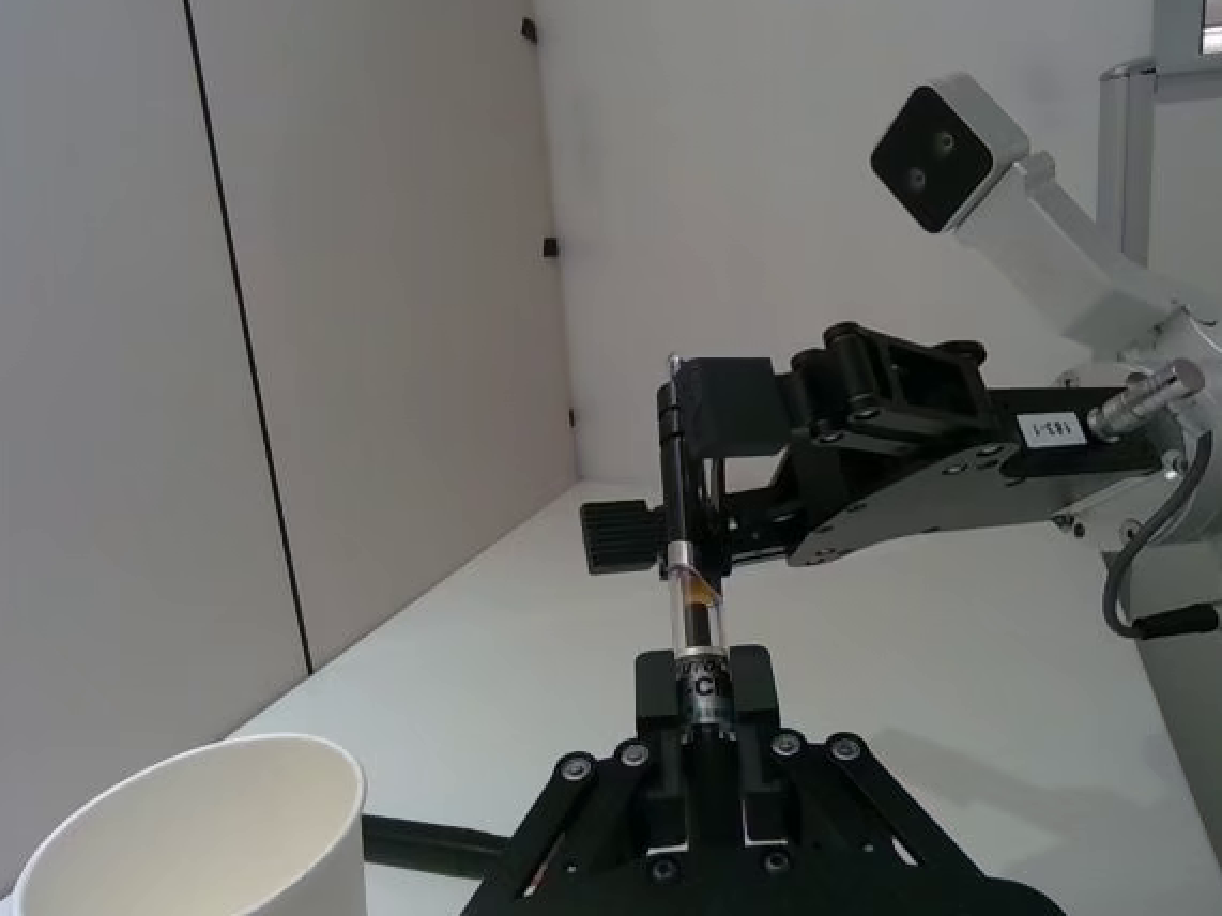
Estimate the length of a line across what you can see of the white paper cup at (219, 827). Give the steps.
Physical size ≈ 8.6 cm
Endpoints: (58, 827), (360, 827)
Apparent size = 360 − 58 = 302 px
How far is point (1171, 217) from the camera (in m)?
0.742
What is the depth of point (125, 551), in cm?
42.7
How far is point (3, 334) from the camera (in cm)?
37.1
